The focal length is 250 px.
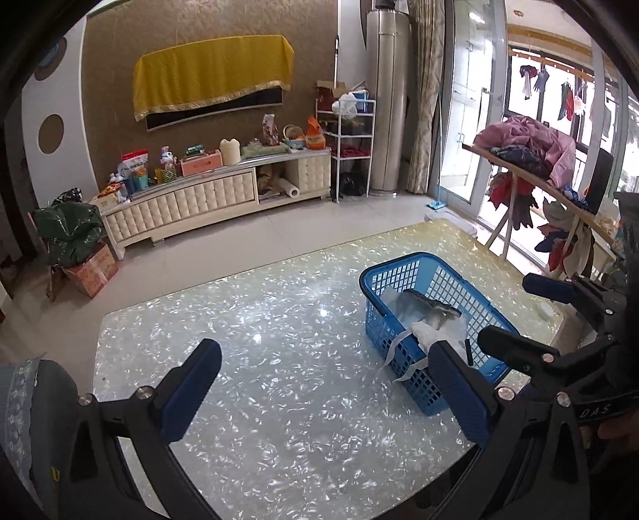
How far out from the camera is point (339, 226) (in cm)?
160.4

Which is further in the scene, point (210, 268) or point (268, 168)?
point (268, 168)

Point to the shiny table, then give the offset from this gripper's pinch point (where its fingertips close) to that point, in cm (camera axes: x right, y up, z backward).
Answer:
(260, 332), offset (-12.1, -8.9, -32.3)

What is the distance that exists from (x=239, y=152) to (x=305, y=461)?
1602 millimetres

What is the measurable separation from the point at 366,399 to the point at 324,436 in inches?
3.58

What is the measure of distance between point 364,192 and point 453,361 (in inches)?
79.68

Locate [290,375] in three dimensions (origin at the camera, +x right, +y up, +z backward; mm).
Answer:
(-54, -180, -386)

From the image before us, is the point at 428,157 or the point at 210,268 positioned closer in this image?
the point at 210,268

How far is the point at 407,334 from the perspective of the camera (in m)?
0.292

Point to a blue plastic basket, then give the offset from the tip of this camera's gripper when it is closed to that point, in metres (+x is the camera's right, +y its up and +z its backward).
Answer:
(403,280), offset (0.151, 0.013, -0.310)

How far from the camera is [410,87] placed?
5.167 feet

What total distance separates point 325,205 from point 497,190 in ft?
4.183

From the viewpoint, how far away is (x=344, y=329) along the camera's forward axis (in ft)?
1.514

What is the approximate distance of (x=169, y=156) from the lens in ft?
3.881

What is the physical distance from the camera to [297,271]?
594 mm

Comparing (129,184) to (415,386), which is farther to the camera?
(129,184)

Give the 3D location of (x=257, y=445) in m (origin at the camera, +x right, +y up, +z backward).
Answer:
(-0.097, -0.262, -0.286)

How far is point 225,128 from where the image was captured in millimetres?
1469

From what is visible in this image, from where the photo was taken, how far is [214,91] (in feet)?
4.047
